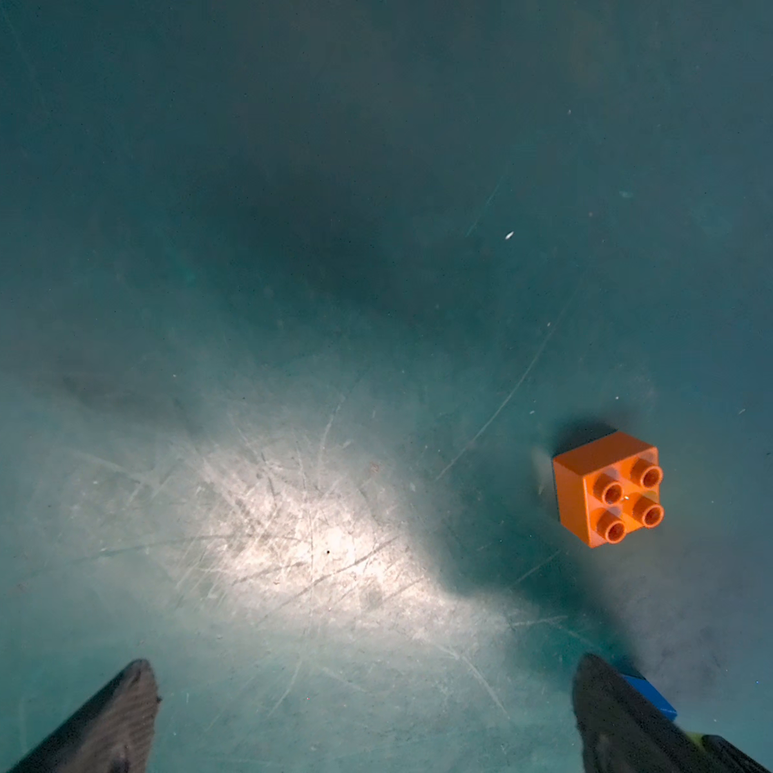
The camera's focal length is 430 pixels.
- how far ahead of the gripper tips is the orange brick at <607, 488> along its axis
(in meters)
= 0.066
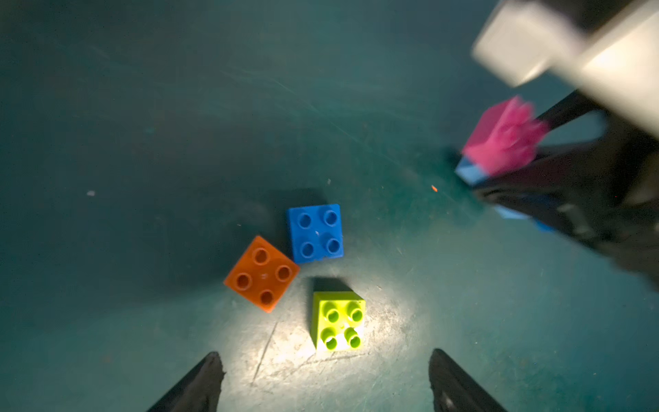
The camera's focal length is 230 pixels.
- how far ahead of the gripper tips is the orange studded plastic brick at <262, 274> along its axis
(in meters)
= 0.040
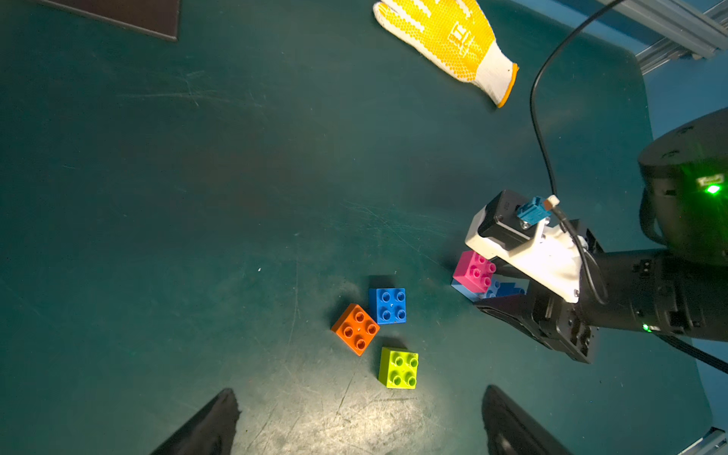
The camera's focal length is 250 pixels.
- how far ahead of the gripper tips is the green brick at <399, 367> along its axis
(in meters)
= 0.101
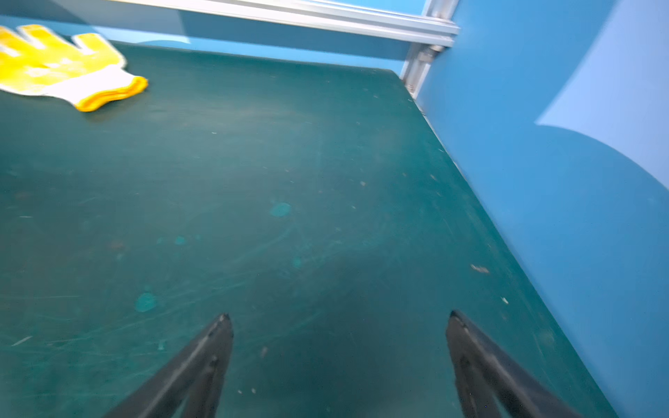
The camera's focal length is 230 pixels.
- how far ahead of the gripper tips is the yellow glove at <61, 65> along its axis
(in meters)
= 0.268
